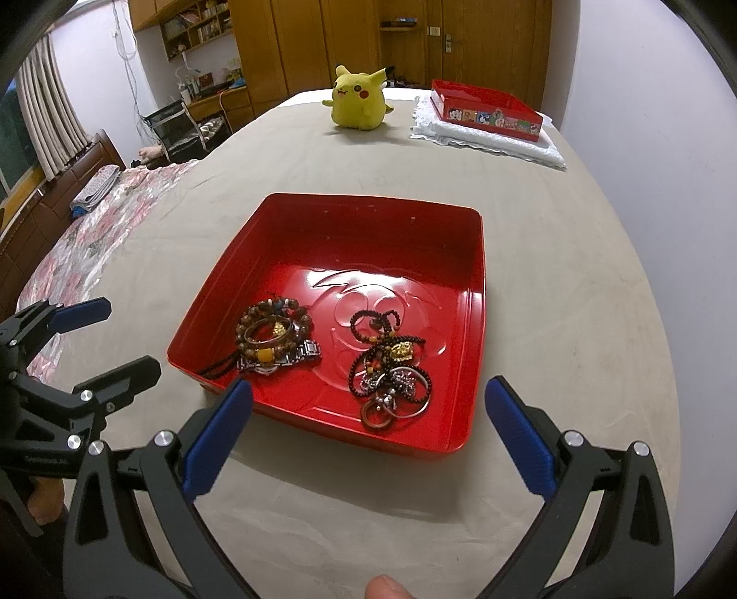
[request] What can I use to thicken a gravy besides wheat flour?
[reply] Cornstarch mixed with cold water
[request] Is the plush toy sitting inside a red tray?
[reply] No, it's outside the trays.
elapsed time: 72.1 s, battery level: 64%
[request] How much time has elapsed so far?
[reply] The elapsed time is 72.1 seconds.
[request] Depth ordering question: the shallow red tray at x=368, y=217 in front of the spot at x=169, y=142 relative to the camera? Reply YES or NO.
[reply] YES.
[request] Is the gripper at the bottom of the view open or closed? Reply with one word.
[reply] Open
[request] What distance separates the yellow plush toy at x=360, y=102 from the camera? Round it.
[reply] 0.48 m.
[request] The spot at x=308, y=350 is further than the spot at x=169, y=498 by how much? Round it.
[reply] 0.21 m.
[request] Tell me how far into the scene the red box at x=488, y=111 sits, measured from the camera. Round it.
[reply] 0.47 m.
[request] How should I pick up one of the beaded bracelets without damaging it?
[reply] Lift it gently by a few beads and avoid tugging, so the string doesn't stretch or snap.
